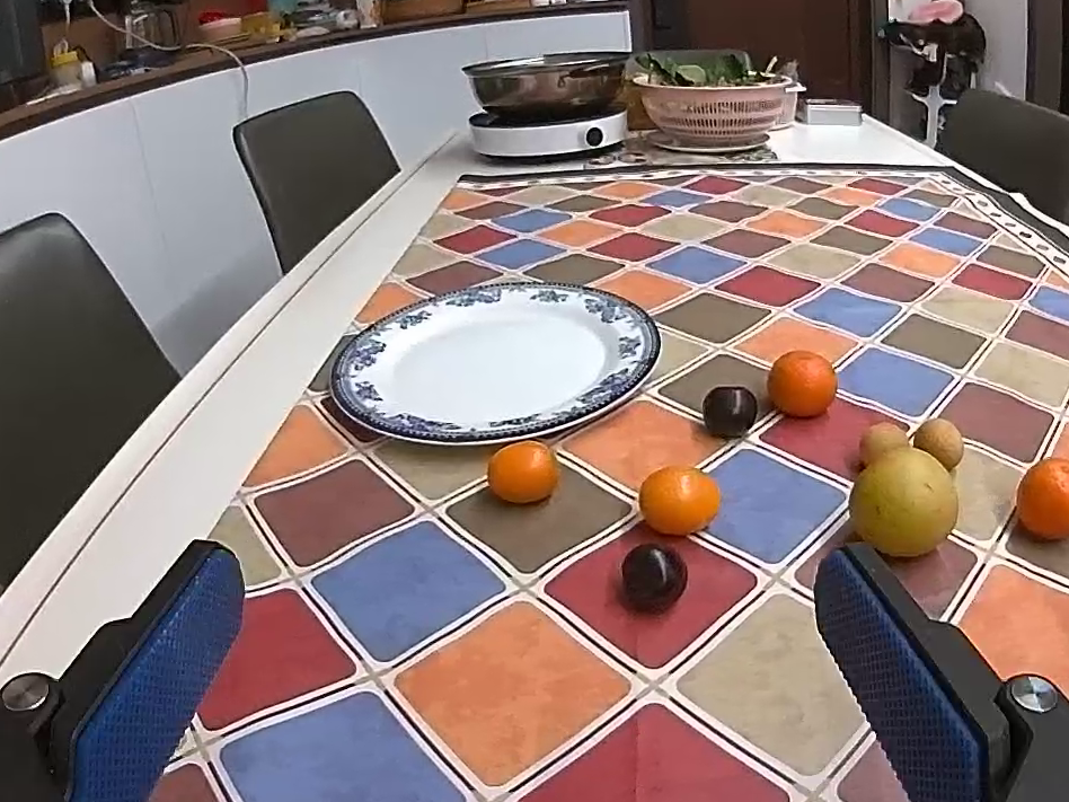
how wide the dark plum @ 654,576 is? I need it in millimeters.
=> around 28 millimeters
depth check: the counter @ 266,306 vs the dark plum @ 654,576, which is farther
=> the counter
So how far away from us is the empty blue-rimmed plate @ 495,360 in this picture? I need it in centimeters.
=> around 47.1 centimeters
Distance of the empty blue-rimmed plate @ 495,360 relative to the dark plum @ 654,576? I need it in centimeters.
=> around 23.6 centimeters
